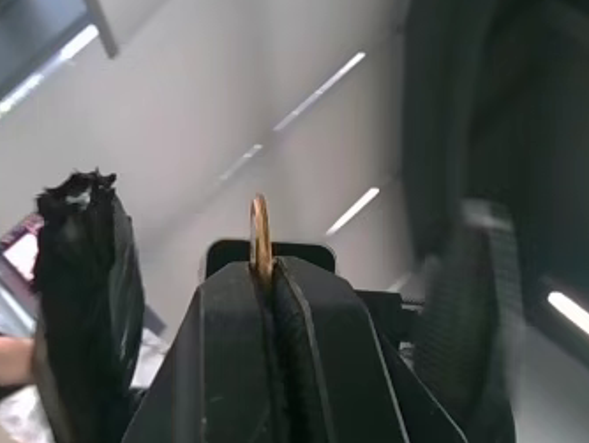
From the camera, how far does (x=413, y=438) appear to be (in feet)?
0.212

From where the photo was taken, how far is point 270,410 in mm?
65

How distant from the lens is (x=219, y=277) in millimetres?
89

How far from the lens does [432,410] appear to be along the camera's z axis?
69 millimetres

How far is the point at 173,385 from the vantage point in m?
0.069

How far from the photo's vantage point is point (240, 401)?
0.065 metres

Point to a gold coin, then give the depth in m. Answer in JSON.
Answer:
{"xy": [258, 239], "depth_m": 0.103}

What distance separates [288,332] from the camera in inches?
3.06

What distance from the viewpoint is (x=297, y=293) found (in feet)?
0.264
